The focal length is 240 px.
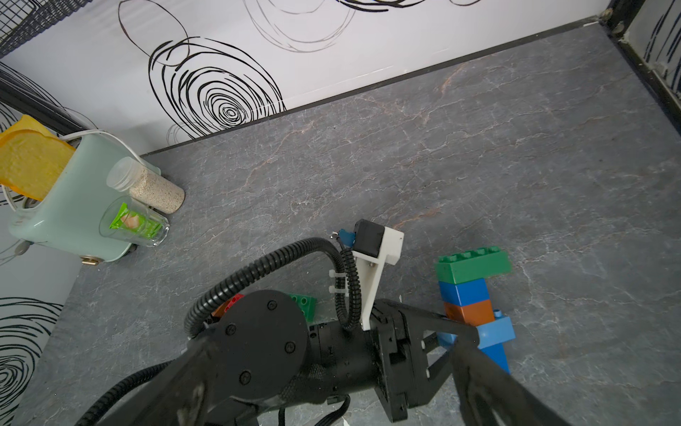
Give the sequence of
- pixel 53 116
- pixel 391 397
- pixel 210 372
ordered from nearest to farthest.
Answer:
1. pixel 210 372
2. pixel 391 397
3. pixel 53 116

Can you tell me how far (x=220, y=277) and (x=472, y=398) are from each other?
0.436 m

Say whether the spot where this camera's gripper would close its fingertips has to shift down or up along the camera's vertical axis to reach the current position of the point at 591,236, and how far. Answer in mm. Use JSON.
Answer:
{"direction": "up", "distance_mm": 25}

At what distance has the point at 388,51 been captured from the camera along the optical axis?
0.470 metres

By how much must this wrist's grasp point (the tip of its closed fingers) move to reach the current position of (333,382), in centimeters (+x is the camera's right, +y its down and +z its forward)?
(-0.1, 7.8, 9.7)

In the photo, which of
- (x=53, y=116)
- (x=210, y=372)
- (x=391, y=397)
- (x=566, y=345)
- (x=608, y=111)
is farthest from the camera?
(x=53, y=116)

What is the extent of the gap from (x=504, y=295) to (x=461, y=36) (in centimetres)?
42.6

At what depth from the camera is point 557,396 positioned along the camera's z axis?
23.3 cm

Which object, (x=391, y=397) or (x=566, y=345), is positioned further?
(x=566, y=345)

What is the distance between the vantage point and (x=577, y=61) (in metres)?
0.363

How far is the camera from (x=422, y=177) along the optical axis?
0.375 m

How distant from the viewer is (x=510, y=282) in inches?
11.10

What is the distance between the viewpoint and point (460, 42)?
1.464 feet

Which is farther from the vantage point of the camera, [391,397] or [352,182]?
[352,182]

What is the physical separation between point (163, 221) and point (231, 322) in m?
0.505

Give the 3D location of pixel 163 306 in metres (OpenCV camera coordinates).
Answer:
(-0.322, 0.167, 0.450)

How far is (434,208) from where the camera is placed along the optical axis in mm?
349

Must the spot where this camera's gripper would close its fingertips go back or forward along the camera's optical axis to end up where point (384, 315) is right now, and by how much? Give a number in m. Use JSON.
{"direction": "forward", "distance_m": 0.104}

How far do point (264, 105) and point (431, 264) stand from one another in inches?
20.18

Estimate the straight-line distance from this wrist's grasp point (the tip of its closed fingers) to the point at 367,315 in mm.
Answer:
113

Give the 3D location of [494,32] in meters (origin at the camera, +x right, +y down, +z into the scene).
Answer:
(0.291, -0.301, 0.429)

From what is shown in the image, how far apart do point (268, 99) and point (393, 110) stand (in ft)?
1.006

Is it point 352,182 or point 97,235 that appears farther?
point 97,235

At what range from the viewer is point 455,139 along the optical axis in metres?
0.381

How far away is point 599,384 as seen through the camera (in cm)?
22.7

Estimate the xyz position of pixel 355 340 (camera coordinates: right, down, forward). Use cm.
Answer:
(1.9, 10.3, 20.5)

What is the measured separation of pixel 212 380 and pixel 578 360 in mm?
335
